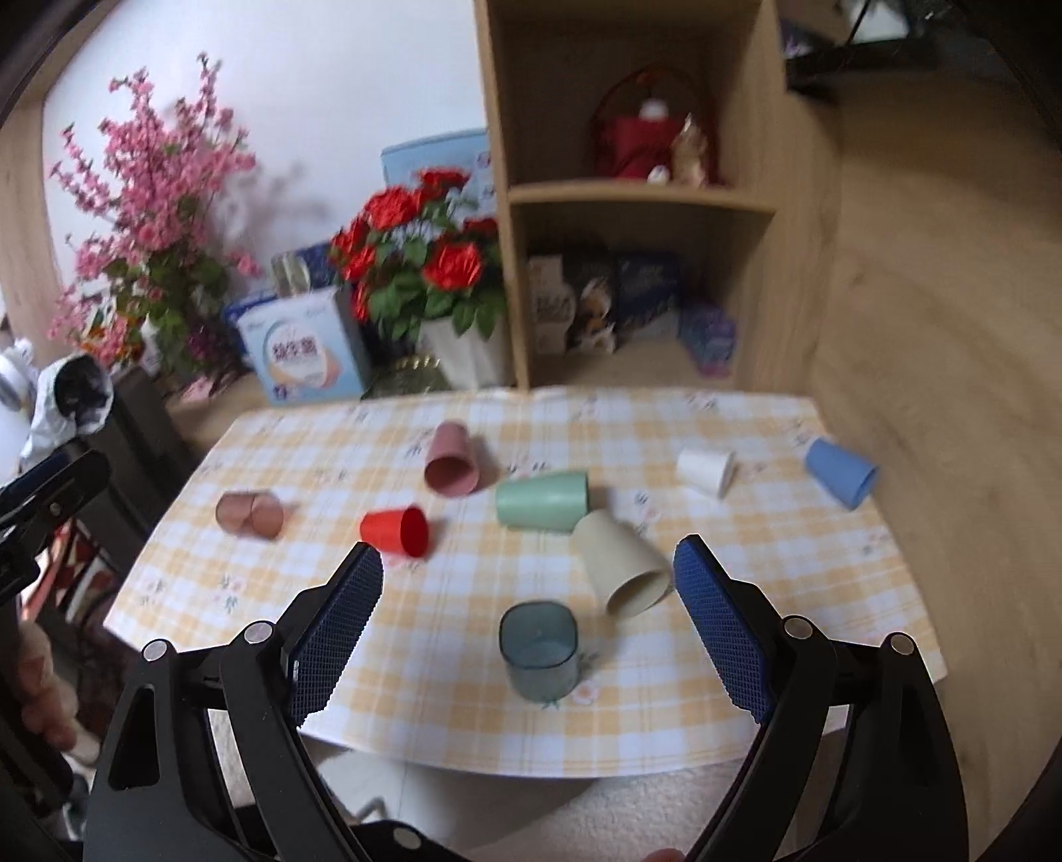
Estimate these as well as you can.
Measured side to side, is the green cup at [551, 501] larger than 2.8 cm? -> Yes
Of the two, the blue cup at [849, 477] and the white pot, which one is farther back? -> white pot
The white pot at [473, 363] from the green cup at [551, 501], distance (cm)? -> 33.9
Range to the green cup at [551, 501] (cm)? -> 45.0
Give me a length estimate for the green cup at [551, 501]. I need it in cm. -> 10.6
